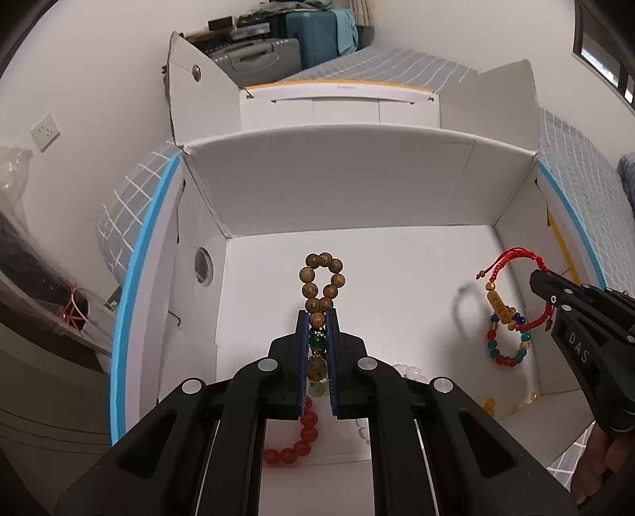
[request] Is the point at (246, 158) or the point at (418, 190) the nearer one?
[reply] point at (246, 158)
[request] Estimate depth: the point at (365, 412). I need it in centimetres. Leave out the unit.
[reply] 6.2
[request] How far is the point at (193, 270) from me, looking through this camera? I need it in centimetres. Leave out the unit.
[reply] 17.2
